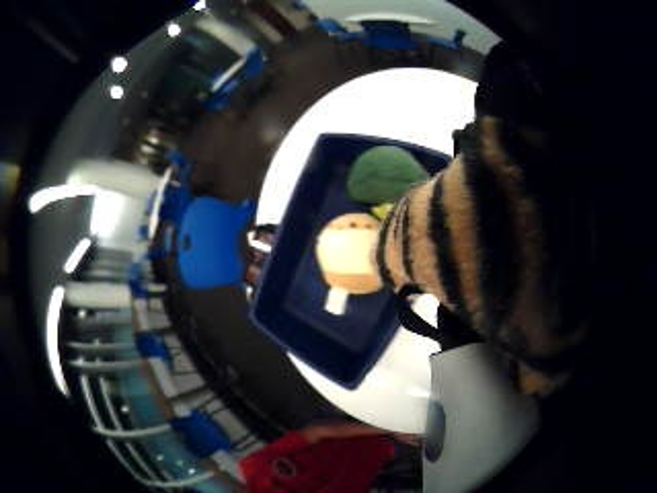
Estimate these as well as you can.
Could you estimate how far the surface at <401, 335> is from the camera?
It's about 0.241 meters away.

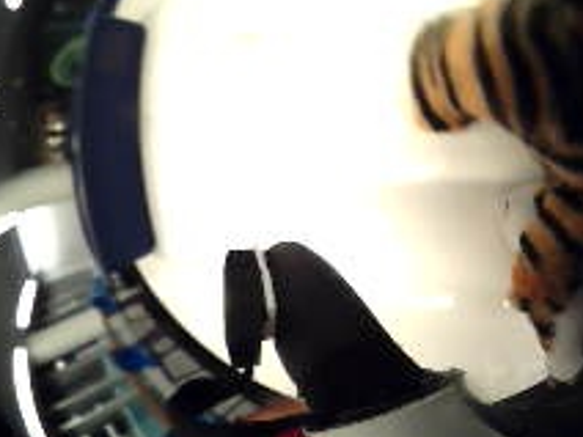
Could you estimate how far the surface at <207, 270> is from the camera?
It's about 0.260 meters away.

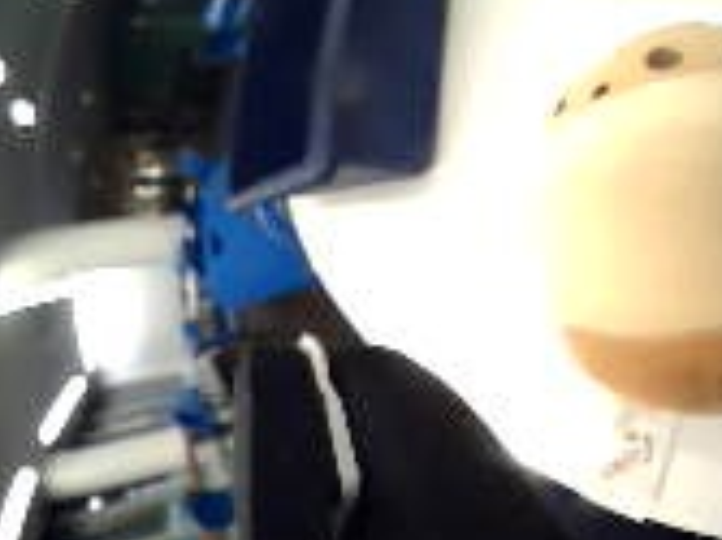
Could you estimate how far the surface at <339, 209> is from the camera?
It's about 0.352 meters away.

